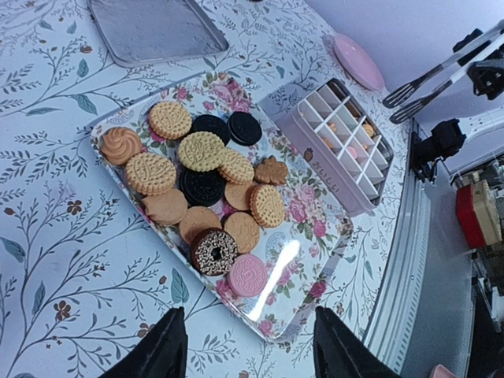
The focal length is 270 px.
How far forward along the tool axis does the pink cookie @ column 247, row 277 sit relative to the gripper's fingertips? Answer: 0.130 m.
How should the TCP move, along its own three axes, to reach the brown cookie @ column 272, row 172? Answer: Right 0.025 m, down 0.036 m and forward 0.230 m.
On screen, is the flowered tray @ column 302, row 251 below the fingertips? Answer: No.
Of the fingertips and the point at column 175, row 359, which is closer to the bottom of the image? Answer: The point at column 175, row 359.
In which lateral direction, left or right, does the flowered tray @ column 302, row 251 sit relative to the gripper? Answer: Right.
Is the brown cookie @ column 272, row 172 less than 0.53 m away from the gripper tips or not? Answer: Yes.
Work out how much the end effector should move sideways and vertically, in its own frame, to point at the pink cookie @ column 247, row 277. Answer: Left 0.003 m and down 0.107 m.
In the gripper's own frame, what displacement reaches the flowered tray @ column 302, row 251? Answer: Right 0.061 m, down 0.118 m and forward 0.184 m.
